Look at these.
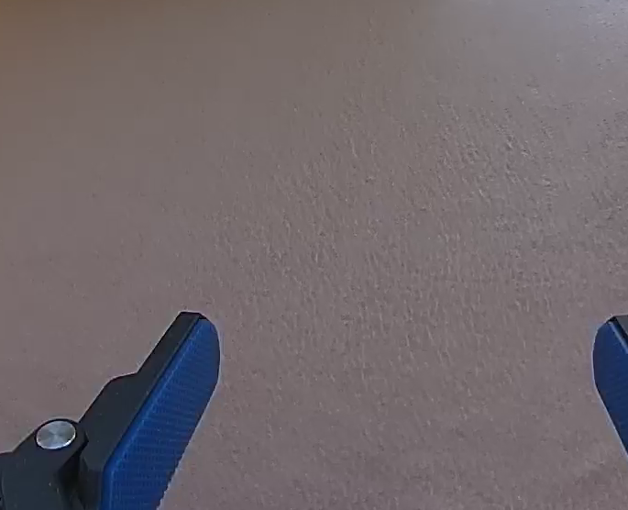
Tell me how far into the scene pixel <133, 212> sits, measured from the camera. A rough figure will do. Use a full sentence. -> The distance from the camera to pixel <133, 212> comes out to 317 mm.
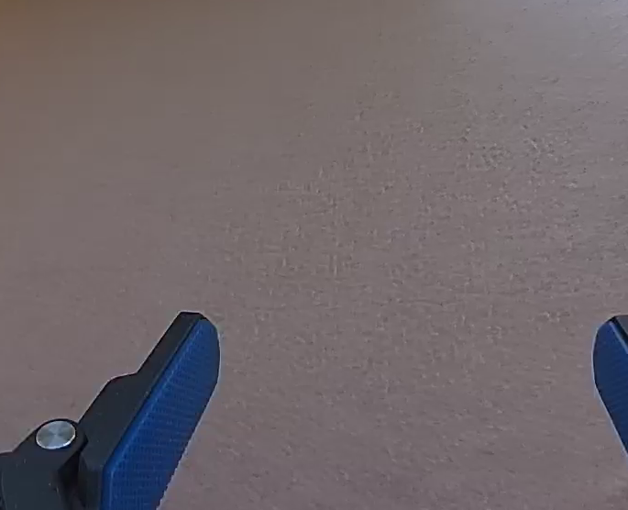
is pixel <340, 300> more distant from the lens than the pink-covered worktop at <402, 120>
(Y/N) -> N.
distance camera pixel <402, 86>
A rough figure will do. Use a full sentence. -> Pixel <402, 86> lies at roughly 318 mm from the camera.
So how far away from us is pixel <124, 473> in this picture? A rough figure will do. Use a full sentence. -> Pixel <124, 473> has a depth from the camera of 77 mm.
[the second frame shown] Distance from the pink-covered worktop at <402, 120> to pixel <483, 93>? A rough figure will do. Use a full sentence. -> Measured in 3D, the distance from pixel <483, 93> to the pink-covered worktop at <402, 120> is 51 mm.
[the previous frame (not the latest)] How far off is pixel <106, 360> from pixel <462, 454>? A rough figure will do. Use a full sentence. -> As the crow flies, pixel <462, 454> to pixel <106, 360> is 174 mm.
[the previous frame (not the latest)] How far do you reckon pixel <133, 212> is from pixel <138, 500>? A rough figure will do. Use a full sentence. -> The real-world distance between pixel <133, 212> and pixel <138, 500> is approximately 257 mm.
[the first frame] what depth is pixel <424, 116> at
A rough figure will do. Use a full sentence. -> Pixel <424, 116> lies at roughly 317 mm from the camera.
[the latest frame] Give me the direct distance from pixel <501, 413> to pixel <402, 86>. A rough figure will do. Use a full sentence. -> Pixel <501, 413> and pixel <402, 86> are 194 mm apart.
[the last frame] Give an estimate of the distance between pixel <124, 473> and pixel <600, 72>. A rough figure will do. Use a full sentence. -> Between pixel <124, 473> and pixel <600, 72>, the distance is 325 mm.
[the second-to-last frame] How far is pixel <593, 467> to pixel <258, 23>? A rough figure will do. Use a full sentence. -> Measured point to point, pixel <593, 467> and pixel <258, 23> are 356 mm apart.
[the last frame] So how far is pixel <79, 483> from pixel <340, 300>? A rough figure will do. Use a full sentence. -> distance from pixel <79, 483> to pixel <340, 300> is roughly 192 mm
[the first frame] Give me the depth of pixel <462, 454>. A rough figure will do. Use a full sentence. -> The image puts pixel <462, 454> at a depth of 222 mm.
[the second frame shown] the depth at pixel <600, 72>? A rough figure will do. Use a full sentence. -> The estimated depth of pixel <600, 72> from the camera is 294 mm.
